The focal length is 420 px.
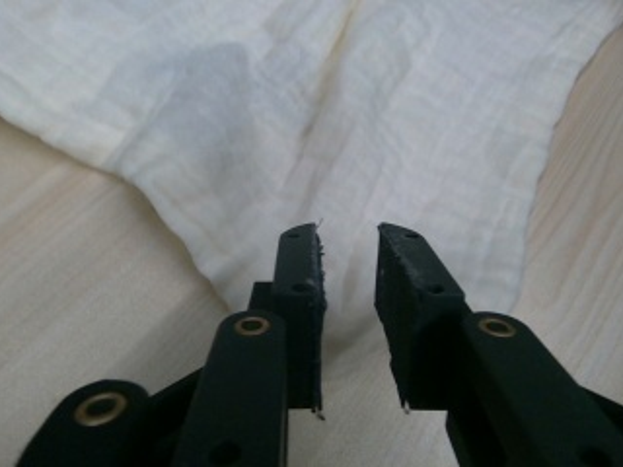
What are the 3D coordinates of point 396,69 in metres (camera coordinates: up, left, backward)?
(0.072, -0.037, -0.184)

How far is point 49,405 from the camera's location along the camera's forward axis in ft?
0.38

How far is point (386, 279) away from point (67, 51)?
154 mm

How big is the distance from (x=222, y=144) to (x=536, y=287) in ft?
0.41

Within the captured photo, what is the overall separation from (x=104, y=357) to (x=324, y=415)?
6.7 centimetres

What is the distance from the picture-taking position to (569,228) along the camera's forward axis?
0.538 ft

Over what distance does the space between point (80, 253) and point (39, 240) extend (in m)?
0.01

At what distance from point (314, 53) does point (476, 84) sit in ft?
0.24

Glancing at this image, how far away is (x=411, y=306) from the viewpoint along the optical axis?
0.08m

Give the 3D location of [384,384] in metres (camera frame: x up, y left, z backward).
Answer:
(-0.047, -0.023, -0.131)

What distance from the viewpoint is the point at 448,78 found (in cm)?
18.7

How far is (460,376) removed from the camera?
72 mm

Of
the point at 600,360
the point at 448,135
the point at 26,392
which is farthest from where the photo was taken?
the point at 448,135

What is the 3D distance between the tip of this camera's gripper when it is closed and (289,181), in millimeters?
52

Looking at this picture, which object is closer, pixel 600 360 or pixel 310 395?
pixel 310 395

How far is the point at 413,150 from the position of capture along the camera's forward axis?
0.551 feet

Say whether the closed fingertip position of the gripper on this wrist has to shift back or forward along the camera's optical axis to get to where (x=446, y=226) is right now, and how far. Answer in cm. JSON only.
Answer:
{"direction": "forward", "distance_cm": 4.2}

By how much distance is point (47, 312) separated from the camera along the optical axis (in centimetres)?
12.5

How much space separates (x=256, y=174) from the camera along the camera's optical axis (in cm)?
15.4

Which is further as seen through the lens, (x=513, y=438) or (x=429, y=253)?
(x=429, y=253)

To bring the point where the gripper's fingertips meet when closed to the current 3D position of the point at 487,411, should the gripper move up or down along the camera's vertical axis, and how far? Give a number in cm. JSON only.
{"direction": "down", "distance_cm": 1.7}

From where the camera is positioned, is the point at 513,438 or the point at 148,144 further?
the point at 148,144

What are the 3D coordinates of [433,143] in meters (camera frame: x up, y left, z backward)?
(0.037, -0.049, -0.171)

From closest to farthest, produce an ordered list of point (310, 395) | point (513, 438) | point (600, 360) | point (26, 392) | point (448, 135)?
point (513, 438)
point (310, 395)
point (26, 392)
point (600, 360)
point (448, 135)

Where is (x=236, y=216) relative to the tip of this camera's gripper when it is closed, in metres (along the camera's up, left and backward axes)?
(0.013, 0.035, -0.033)

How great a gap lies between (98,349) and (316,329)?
7.9 cm

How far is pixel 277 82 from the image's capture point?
17.2 cm
